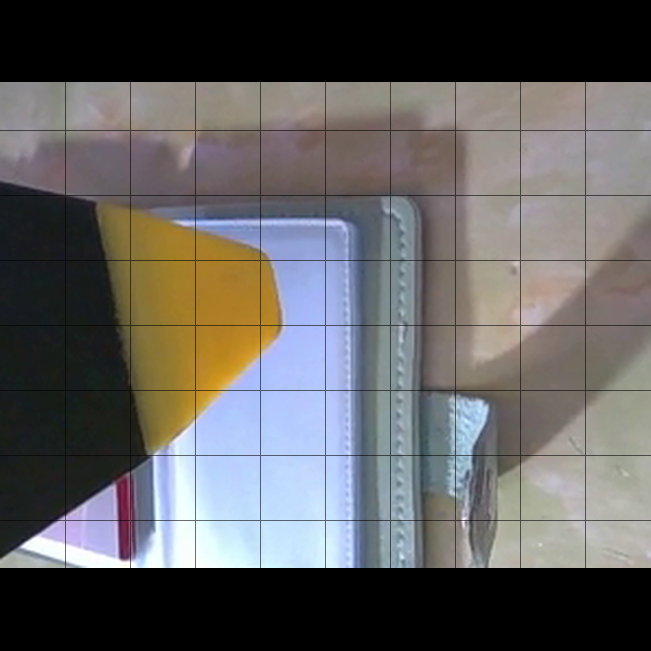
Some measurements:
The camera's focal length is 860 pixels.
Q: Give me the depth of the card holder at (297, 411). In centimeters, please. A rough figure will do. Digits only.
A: 19
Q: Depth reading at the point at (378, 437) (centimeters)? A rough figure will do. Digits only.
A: 18
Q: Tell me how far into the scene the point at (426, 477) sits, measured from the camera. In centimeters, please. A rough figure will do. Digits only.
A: 18
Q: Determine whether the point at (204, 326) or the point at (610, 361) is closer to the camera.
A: point at (204, 326)
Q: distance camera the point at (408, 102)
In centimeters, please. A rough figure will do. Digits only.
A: 18
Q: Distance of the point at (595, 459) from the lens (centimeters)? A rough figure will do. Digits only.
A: 16
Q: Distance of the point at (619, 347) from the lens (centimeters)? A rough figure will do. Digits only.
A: 16
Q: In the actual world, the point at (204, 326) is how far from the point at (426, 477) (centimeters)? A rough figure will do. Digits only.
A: 8
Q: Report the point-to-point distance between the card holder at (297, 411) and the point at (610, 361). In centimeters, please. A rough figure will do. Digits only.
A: 7
